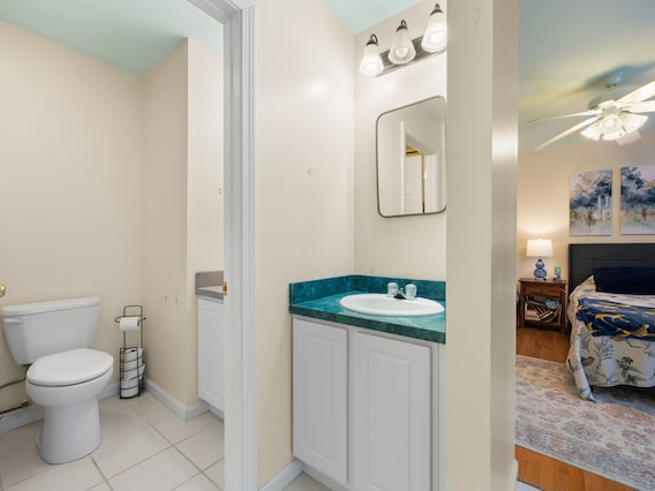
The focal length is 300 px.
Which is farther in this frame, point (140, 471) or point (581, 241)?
point (581, 241)

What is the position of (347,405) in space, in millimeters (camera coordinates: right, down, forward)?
(87, 673, 1250)

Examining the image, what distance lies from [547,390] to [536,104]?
8.78ft

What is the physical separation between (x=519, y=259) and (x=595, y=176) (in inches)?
54.3

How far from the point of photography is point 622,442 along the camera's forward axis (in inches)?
67.5

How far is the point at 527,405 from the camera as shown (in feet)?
6.96

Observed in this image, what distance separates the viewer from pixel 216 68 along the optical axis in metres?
2.09

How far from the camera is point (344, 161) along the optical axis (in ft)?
6.02

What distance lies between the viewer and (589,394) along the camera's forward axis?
2198mm

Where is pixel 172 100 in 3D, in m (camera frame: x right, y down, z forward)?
(-1.08, -1.01, 2.09)

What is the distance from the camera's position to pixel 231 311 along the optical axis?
126cm

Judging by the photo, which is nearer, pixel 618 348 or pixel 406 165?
pixel 406 165

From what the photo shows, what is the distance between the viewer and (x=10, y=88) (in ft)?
6.22

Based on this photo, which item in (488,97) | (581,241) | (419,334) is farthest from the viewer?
(581,241)

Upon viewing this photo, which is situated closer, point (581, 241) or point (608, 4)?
point (608, 4)

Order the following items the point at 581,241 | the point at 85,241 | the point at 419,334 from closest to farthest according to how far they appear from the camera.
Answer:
the point at 419,334 → the point at 85,241 → the point at 581,241

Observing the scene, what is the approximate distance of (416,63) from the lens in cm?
162

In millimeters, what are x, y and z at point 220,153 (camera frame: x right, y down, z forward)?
(-754, -650, 2129)

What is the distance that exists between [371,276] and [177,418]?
1.58m

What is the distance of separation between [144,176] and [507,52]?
2.50m

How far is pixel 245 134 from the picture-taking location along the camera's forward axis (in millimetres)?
1242

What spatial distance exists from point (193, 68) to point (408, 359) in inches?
84.5

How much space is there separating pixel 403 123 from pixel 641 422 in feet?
8.11
